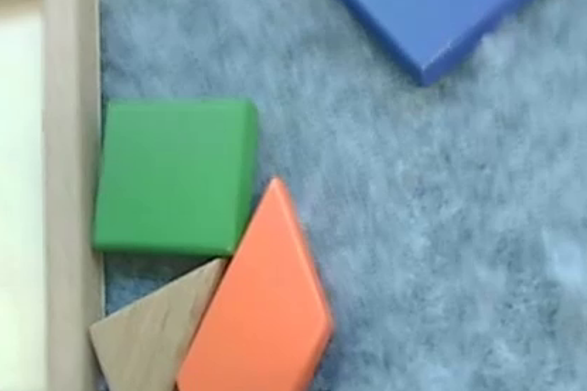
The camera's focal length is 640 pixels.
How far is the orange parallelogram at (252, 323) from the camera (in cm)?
13.8
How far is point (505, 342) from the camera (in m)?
0.13
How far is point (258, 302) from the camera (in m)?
0.13
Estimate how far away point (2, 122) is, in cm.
15.9
